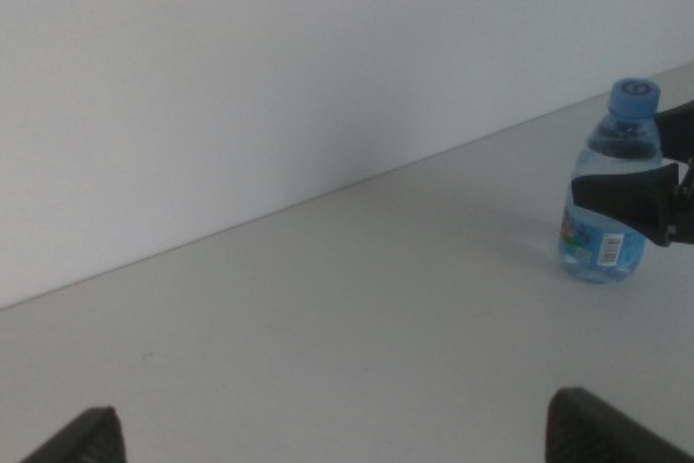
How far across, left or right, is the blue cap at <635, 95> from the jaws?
0.213 m to the right
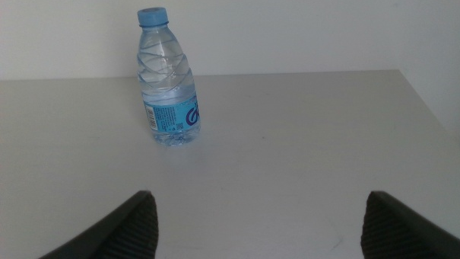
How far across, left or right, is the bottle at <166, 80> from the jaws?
0.093 m to the left
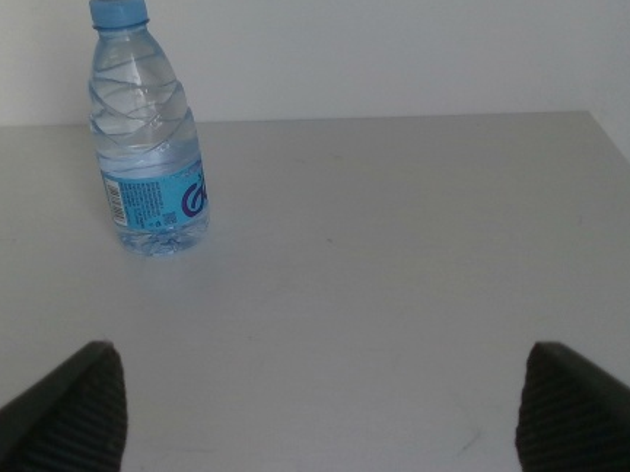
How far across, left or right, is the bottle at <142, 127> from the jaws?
0.093 m to the left
